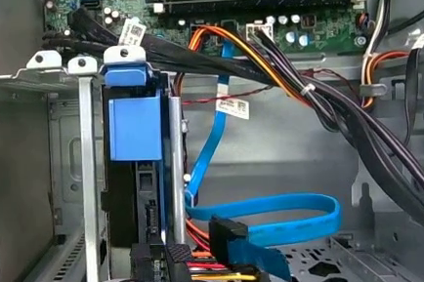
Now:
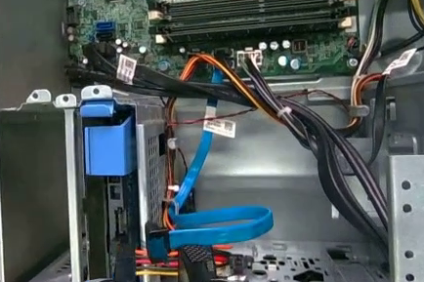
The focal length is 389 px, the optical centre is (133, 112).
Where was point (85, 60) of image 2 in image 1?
[67, 32]
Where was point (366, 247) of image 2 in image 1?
[369, 234]
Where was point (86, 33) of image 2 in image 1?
[66, 1]
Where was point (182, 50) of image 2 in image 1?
[181, 22]
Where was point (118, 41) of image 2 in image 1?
[107, 10]
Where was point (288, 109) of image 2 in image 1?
[312, 86]
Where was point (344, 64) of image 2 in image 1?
[351, 43]
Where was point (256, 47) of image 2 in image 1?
[264, 21]
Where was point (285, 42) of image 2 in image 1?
[294, 16]
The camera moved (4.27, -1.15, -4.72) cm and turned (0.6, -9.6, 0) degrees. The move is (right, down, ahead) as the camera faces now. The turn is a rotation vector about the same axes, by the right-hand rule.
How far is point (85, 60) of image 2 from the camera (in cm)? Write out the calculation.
In image 1: (67, 32)
Lens distortion: small
With the camera's turn undone = (67, 32) rotated by (-0.6, 9.6, 0) degrees = (133, 37)
Shift in x = 133 - 85 = 48 px
Pixels from centre = 133 - 133 = 0 px
Depth = (focal length · move right - pixels from centre · move ahead) / shift = (389 · 4.27 - 0 · (-4.72)) / 48 = (1661.03 - 0) / 48 = 1661.03 / 48 = 34.6 cm
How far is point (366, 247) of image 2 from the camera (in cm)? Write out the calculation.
In image 1: (369, 234)
Lens distortion: small
With the camera's turn undone = (369, 234) rotated by (-0.6, 9.6, 0) degrees = (470, 255)
Shift in x = 470 - 366 = 104 px
Pixels from centre = 470 - 133 = 337 px
Depth = (focal length · move right - pixels from centre · move ahead) / shift = (389 · 4.27 - 337 · (-4.72)) / 104 = (1661.03 - (-1590.64)) / 104 = 3251.67 / 104 = 31.3 cm
